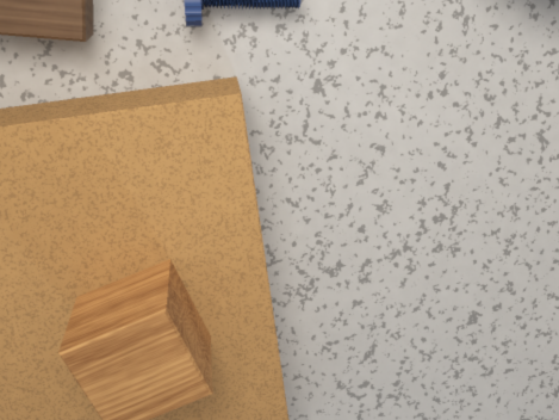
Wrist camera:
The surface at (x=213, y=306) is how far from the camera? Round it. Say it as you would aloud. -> Fifteen inches
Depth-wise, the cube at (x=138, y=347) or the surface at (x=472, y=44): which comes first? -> The cube at (x=138, y=347)
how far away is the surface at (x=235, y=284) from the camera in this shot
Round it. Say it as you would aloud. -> Fifteen inches
